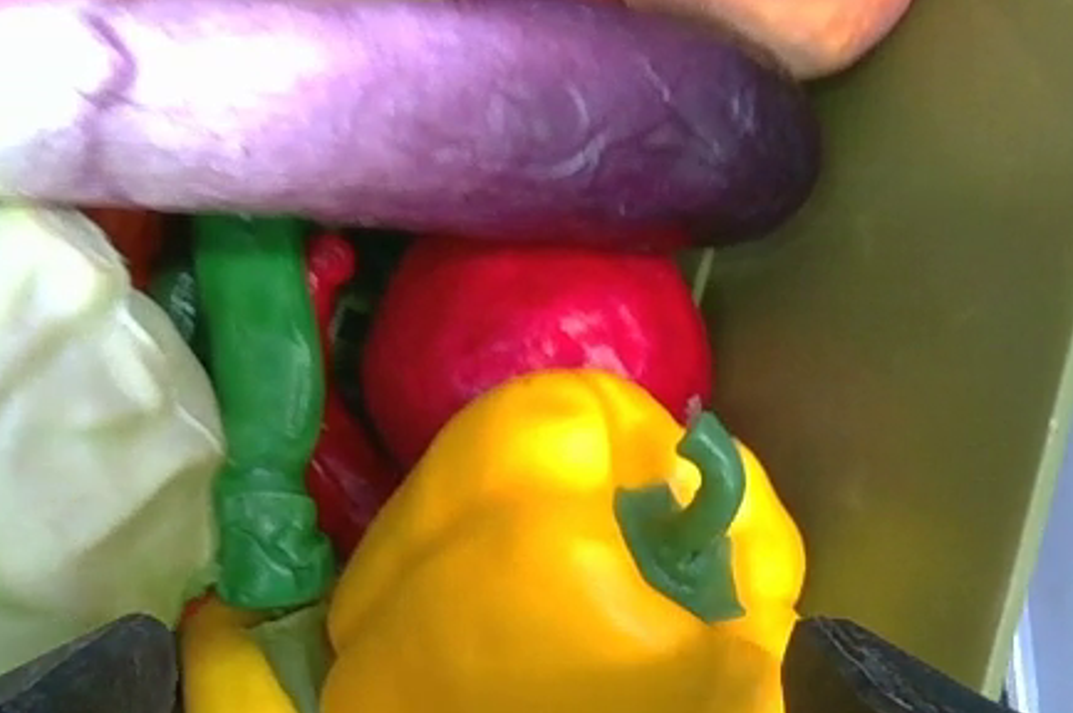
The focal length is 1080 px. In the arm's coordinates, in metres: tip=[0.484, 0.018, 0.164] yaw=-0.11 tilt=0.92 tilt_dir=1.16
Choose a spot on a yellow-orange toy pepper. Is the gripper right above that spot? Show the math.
Yellow-orange toy pepper: pixel (573, 578)
Where the gripper would land: (456, 631)
Gap right in the image ≈ 0.013 m
Gap up in the image ≈ 0.008 m
Image right, in the arm's axes = (cos(yaw), sin(yaw)) = (cos(-0.11), sin(-0.11)) = (0.994, -0.110)
Image up, in the arm's axes = (-sin(yaw), cos(yaw)) = (0.110, 0.994)
Move = gap right × image right + gap up × image up = 0.013 × (0.994, -0.110) + 0.008 × (0.110, 0.994) = (0.014, 0.007) m
New position = tip + move = (0.484, 0.018) + (0.014, 0.007) = (0.498, 0.025) m
Length of the move = √(0.014² + 0.007²) = 0.016 m
Lined up (within 0.02 m)? 0.016 < 0.02, so yes
